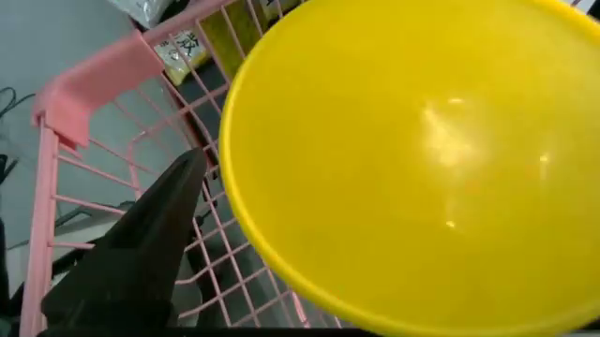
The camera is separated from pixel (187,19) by 20.6 cm.
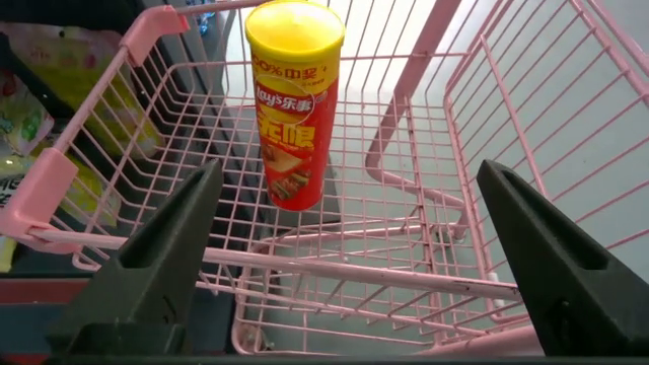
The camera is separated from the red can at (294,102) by 24.3 cm.
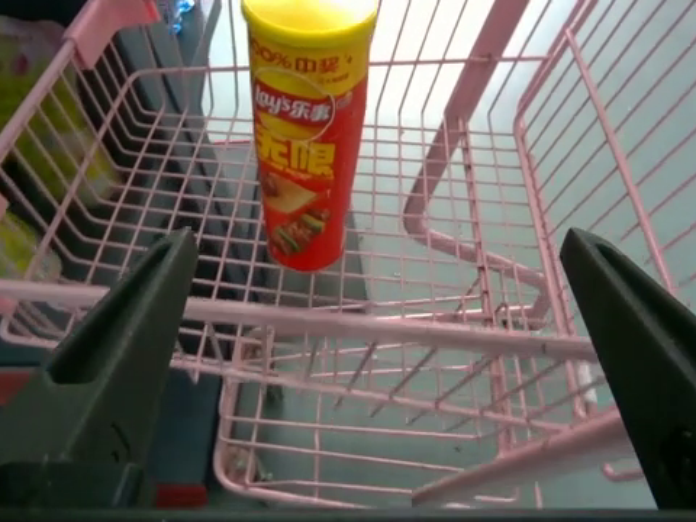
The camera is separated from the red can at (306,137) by 26.7 cm.
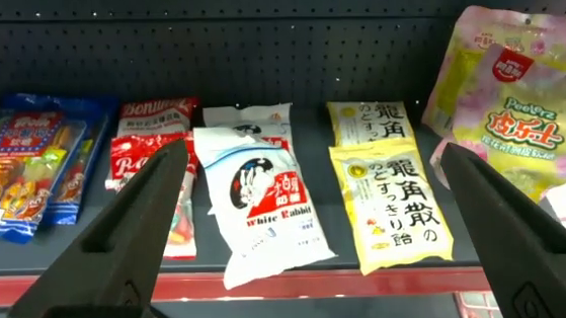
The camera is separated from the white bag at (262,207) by 40.1 cm.
